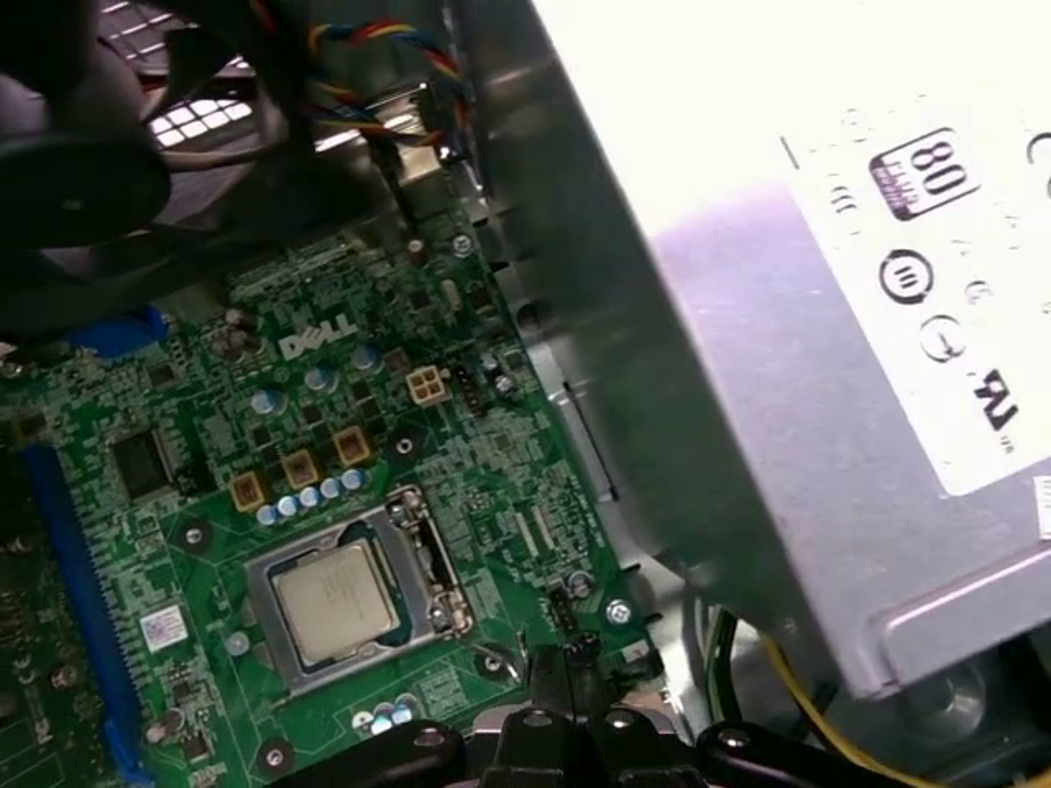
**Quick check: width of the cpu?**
I'd put it at 3.3 cm.

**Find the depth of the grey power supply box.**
Roughly 7.5 cm from the viewpoint.

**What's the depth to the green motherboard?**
Roughly 21.8 cm from the viewpoint.

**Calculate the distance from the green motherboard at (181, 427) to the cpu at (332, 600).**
The distance is about 7.8 cm.

